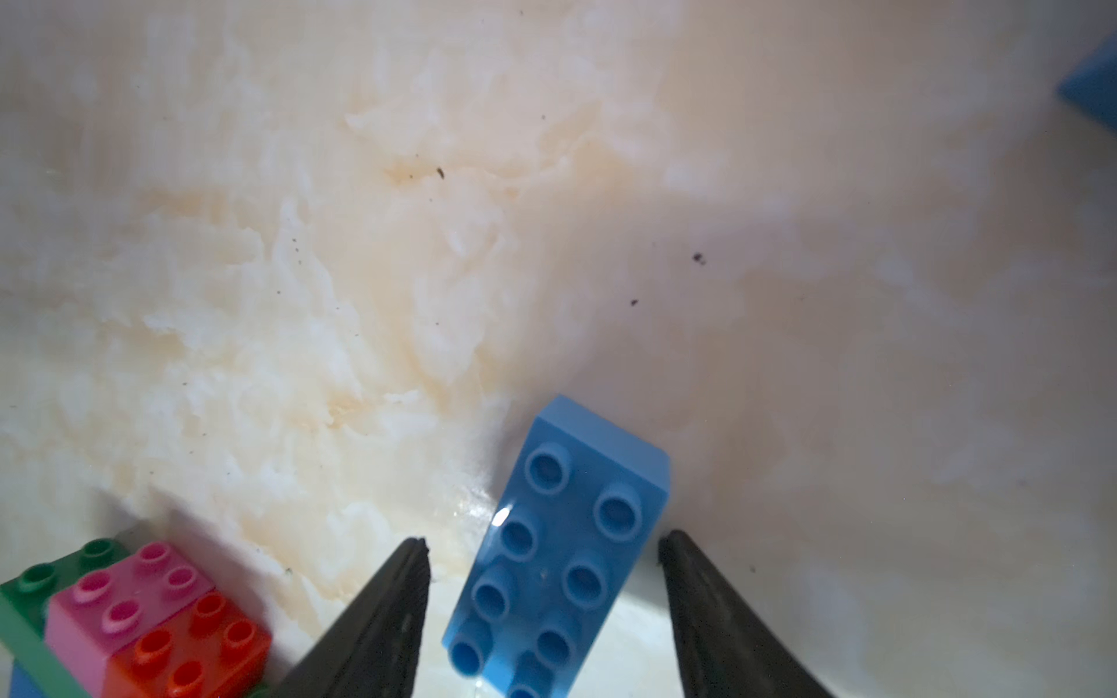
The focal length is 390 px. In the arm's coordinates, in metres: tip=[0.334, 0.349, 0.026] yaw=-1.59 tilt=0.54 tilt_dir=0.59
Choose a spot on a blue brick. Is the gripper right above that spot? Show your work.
Blue brick: at (557, 556)
Going straight down, the gripper lands at: (549, 562)
Offset right in the image ≈ 0.005 m
Offset up in the image ≈ 0.006 m
Image right, in the arm's axes = (cos(yaw), sin(yaw)) = (cos(-1.59), sin(-1.59)) = (-0.019, -1.000)
Image up, in the arm's axes = (-sin(yaw), cos(yaw)) = (1.000, -0.019)
Move = offset right × image right + offset up × image up = 0.005 × (-0.019, -1.000) + 0.006 × (1.000, -0.019) = (0.006, -0.005) m
Goal = tip + move = (0.334, 0.349) + (0.006, -0.005) = (0.340, 0.344) m
Distance to move = √(0.006² + (-0.005)²) = 0.008 m
Lined up (within 0.02 m)? 0.008 < 0.02, so yes
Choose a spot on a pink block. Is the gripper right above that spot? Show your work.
Pink block: at (138, 609)
Going straight down, the gripper lands at: (549, 562)
Offset right in the image ≈ -0.144 m
Offset up in the image ≈ -0.038 m
Image right, in the arm's axes = (cos(yaw), sin(yaw)) = (cos(-1.59), sin(-1.59)) = (-0.019, -1.000)
Image up, in the arm's axes = (-sin(yaw), cos(yaw)) = (1.000, -0.019)
Move = offset right × image right + offset up × image up = -0.144 × (-0.019, -1.000) + (-0.038) × (1.000, -0.019) = (-0.035, 0.145) m
Goal = tip + move = (0.334, 0.349) + (-0.035, 0.145) = (0.299, 0.494) m
Distance to move = √((-0.035)² + 0.145²) = 0.149 m
Lined up (within 0.02 m)? 0.149 ≥ 0.02, so no
